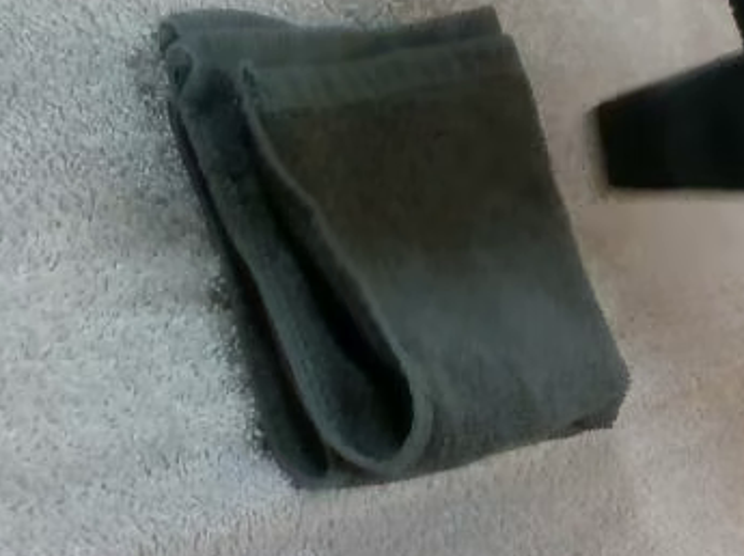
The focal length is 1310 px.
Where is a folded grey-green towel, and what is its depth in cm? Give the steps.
Position in the image: (404, 253)
Opposite edges: (325, 27), (472, 462)
Span in the image = √((472 − 325)² + (462 − 27)²) = 459 px
Actual span ≈ 14.8 cm
Depth = focal length × actual span ÷ span in the image = 1310 × 14.8 ÷ 459 = 42.2 cm
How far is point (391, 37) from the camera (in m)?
0.439
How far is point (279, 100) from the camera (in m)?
0.385
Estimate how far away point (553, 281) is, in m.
0.447
